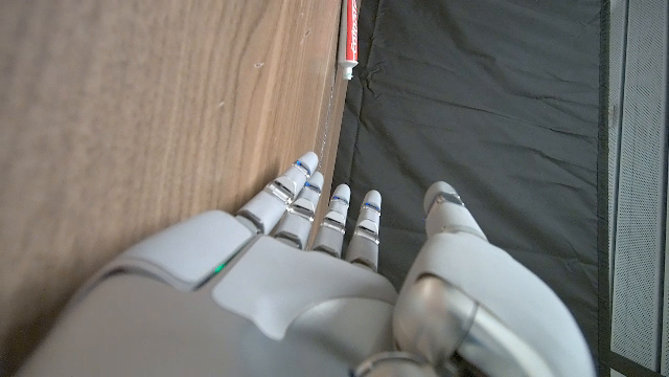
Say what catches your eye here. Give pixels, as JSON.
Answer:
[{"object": "tube", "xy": [352, 37]}]

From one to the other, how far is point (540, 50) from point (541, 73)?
0.051m

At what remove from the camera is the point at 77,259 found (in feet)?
0.164

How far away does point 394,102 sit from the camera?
564 mm

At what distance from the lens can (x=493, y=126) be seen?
0.564 m

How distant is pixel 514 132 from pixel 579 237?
0.286 meters

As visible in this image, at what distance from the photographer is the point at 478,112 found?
0.564 m

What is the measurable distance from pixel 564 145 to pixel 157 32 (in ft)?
2.581

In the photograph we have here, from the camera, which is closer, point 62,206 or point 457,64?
point 62,206

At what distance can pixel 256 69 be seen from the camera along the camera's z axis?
0.113m

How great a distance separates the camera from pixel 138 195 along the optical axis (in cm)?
6.1

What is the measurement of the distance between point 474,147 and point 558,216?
0.260m

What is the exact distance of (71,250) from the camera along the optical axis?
48mm

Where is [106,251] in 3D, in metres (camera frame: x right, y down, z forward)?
(-0.055, 0.012, 0.055)

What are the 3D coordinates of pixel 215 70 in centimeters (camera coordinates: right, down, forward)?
(-4.4, -4.2, 8.4)

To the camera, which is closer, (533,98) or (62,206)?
(62,206)

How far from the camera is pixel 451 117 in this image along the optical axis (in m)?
0.564

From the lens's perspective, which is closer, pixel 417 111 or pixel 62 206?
pixel 62 206
